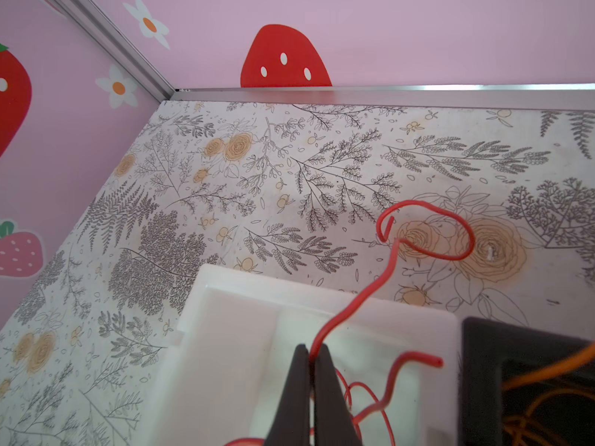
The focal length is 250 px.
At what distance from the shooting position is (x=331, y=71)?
282mm

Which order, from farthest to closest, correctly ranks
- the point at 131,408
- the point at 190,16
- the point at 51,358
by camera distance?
the point at 190,16
the point at 51,358
the point at 131,408

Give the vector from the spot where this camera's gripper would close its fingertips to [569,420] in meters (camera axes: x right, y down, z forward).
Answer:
(0.117, 0.035, 0.011)

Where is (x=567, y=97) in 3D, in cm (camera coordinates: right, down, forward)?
(19.7, -8.5, 16.7)

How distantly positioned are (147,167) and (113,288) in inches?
6.42

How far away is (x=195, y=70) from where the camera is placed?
0.40 meters

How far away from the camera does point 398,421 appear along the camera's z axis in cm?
13.6

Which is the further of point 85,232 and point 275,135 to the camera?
point 85,232

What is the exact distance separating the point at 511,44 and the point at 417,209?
14.3 cm

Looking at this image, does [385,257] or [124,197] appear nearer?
[385,257]

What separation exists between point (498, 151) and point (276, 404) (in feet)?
0.74

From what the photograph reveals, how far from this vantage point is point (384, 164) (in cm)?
20.5

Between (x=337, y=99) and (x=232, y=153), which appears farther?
(x=232, y=153)

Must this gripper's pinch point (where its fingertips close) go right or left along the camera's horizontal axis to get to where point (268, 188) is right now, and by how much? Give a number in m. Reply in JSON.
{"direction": "left", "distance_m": 0.033}

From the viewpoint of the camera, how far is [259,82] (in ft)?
1.17

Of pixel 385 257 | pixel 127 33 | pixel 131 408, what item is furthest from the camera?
pixel 127 33

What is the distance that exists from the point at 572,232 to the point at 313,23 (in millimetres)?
263

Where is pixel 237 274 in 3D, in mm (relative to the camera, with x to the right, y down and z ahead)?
(-30, 24, 130)

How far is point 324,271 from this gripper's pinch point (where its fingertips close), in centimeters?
9.8

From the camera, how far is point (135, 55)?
427mm

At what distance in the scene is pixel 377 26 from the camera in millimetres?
218

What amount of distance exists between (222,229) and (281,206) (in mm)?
67

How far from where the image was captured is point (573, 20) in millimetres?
153

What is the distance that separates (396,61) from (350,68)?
5.1 cm

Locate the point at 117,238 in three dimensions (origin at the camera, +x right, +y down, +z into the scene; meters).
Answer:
(-0.222, 0.018, 0.327)

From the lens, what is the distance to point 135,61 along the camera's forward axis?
1.411 ft

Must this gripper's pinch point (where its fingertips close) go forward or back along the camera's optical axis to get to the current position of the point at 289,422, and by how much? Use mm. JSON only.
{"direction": "back", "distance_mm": 33}
